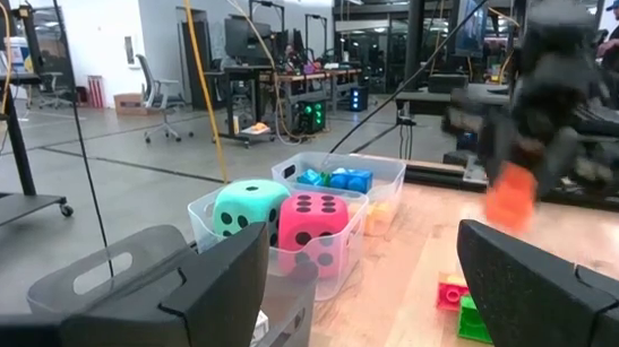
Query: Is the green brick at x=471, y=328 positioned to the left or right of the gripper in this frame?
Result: Right
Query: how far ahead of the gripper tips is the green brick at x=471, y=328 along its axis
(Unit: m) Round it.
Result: 0.18 m
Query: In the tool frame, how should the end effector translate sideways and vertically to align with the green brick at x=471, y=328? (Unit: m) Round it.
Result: 0.13 m to the right and 0.21 m down
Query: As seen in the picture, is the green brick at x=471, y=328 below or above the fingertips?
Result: Below
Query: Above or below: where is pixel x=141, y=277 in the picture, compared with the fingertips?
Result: Below
